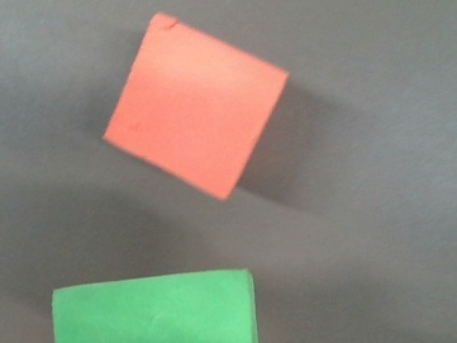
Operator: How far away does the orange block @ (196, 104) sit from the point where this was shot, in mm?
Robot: 206 mm
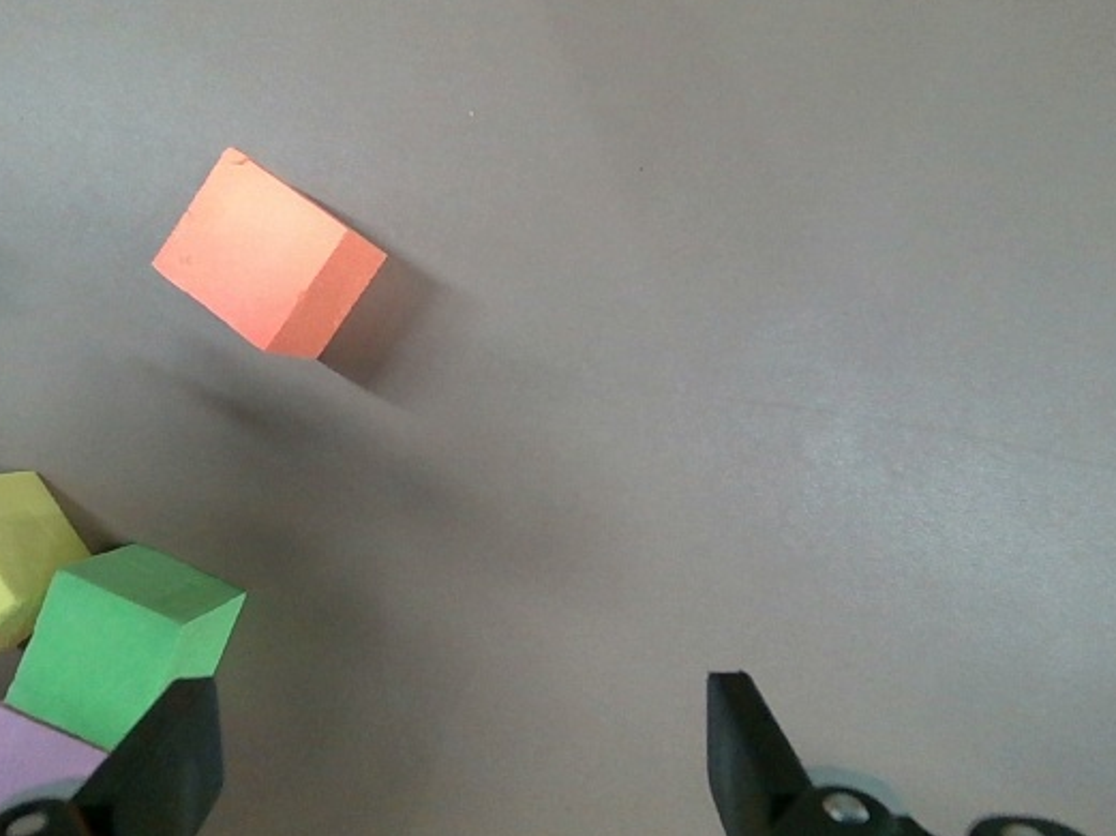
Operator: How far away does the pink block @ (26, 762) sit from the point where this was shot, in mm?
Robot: 331 mm
